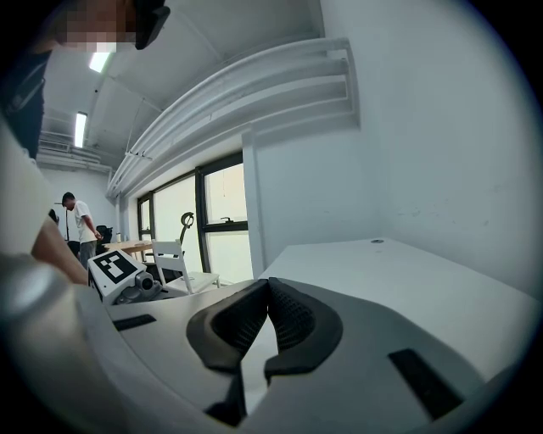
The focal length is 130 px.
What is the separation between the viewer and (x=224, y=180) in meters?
1.543

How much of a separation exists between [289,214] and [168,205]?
2250mm

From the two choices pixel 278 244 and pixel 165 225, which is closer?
pixel 278 244

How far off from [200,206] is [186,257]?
889 millimetres

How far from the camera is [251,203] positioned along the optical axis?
3.502 feet

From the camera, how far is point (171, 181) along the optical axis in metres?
1.880

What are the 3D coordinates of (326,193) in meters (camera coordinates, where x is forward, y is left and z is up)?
(0.902, -0.405, 0.157)

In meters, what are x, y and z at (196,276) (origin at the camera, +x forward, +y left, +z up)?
(1.099, 0.746, -0.617)

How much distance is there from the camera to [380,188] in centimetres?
69.6

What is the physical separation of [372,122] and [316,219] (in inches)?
30.38

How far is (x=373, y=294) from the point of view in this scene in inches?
8.21

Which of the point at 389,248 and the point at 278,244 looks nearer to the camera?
the point at 389,248

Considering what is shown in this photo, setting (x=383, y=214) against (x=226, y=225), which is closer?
(x=383, y=214)

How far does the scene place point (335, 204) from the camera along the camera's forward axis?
0.880 meters

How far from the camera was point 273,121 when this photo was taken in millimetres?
1040

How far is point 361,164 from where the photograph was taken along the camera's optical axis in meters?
0.810

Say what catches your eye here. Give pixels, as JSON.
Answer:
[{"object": "person", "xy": [81, 224]}]

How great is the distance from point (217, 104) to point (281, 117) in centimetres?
59.2
